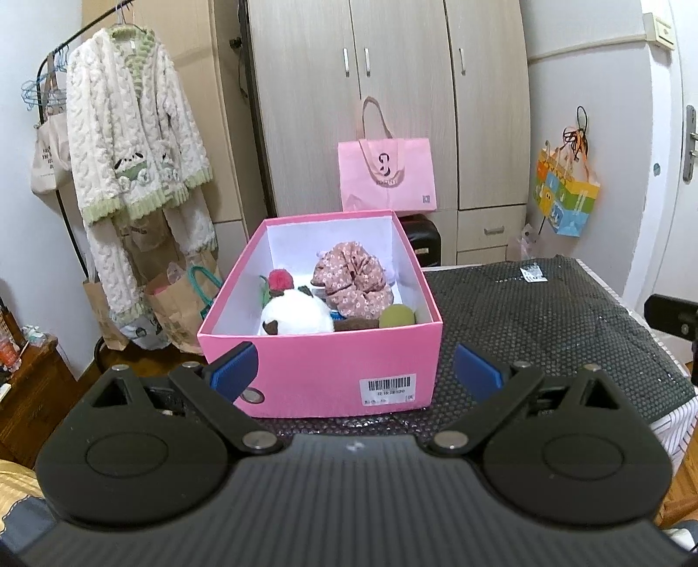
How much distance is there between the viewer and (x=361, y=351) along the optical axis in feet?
0.82

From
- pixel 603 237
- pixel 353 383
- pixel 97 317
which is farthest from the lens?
pixel 97 317

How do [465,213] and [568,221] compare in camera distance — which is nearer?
[568,221]

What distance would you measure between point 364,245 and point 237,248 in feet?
3.25

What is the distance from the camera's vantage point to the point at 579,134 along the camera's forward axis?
0.78 metres

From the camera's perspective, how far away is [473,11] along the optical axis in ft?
2.86

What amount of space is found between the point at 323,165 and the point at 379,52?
1.526 ft

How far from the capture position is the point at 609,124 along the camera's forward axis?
0.66 metres

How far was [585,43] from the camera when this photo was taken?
63.1 centimetres

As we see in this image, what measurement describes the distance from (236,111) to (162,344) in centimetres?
101.3

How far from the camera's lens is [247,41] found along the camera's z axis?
3.094ft

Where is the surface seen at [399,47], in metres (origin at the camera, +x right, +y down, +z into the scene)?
(0.166, -0.780, 0.939)

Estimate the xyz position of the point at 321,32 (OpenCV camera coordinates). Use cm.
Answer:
(-10.5, -81.1, 89.5)

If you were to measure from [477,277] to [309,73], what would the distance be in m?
0.89

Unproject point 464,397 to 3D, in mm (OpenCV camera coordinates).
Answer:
(115, 131, 302)

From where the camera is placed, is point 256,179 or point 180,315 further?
point 256,179

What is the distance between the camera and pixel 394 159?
3.404 feet

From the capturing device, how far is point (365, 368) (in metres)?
0.26

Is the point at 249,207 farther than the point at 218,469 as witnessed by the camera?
Yes

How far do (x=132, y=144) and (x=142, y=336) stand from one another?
0.77 m

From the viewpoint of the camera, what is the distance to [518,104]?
105.6 centimetres

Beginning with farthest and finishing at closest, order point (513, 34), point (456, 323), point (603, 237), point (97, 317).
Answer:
point (97, 317)
point (513, 34)
point (603, 237)
point (456, 323)

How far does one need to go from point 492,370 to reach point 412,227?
3.264 feet
